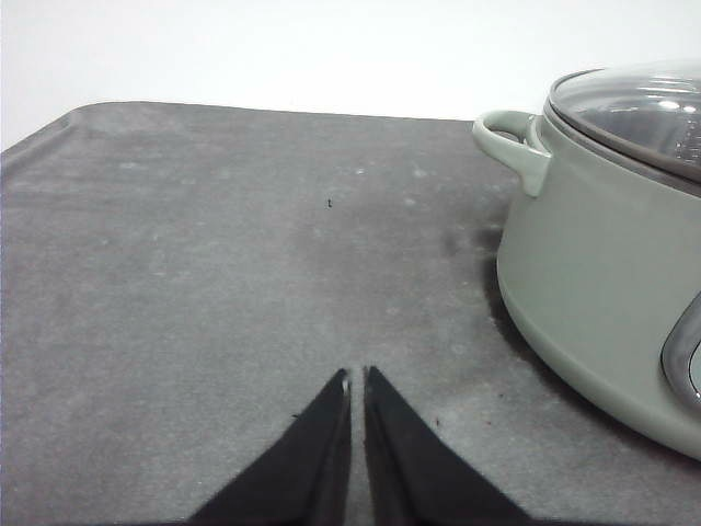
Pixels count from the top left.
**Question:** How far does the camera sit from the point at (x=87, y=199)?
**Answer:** About 0.450 m.

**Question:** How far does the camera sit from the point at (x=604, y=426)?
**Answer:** About 0.266 m.

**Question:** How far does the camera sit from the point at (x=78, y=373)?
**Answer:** About 0.277 m.

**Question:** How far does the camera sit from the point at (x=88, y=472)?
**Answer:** About 0.228 m.

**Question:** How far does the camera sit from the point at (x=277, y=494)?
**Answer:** About 0.074 m.

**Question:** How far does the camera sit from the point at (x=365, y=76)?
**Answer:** About 0.694 m.

